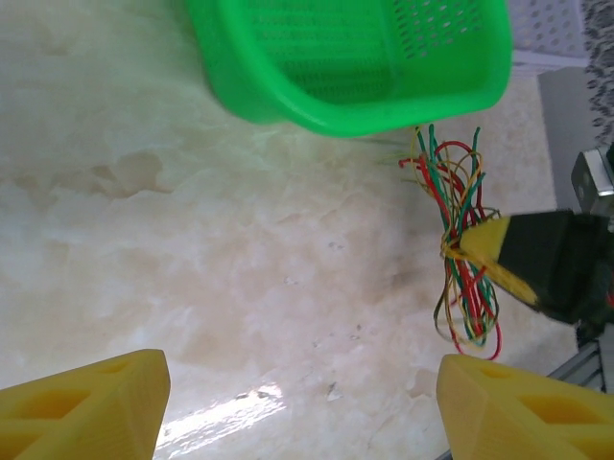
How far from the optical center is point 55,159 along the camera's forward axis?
202mm

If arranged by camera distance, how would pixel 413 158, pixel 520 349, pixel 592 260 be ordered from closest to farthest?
pixel 592 260 < pixel 413 158 < pixel 520 349

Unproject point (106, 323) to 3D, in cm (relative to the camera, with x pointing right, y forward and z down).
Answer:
(-10.8, 21.0, 5.1)

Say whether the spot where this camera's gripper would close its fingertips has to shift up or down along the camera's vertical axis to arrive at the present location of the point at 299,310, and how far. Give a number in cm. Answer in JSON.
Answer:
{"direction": "down", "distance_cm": 2.3}

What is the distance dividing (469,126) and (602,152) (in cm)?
19.7

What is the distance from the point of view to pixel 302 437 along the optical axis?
27.4 cm

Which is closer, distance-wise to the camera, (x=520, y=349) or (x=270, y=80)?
(x=270, y=80)

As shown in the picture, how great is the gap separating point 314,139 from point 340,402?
210mm

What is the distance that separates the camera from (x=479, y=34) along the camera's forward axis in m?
0.309

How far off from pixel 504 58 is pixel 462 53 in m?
0.034

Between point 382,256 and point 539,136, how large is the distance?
1.257ft

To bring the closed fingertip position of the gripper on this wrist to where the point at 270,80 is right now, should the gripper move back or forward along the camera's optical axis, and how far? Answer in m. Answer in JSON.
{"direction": "forward", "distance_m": 0.077}

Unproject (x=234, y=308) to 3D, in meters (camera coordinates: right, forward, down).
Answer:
(-0.044, 0.254, 0.050)

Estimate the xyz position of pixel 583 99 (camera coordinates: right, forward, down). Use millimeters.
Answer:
(441, 582, -209)

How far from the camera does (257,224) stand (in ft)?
0.885

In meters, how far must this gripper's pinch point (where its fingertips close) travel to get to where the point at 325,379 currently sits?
0.213

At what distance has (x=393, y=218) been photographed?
0.352m

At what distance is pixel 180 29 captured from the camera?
24.9 cm

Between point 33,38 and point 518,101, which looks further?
point 518,101

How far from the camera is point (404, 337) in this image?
34.5 cm

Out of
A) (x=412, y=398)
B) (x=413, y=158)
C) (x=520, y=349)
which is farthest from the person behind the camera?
(x=520, y=349)

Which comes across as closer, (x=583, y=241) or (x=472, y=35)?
(x=583, y=241)

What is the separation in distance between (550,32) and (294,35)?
38.3cm

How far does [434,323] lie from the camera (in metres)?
0.371

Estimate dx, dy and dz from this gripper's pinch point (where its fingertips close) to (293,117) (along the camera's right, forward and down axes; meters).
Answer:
(-0.004, 0.088, -0.090)

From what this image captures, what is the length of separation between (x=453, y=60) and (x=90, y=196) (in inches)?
11.90

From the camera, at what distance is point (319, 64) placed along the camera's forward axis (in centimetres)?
31.0
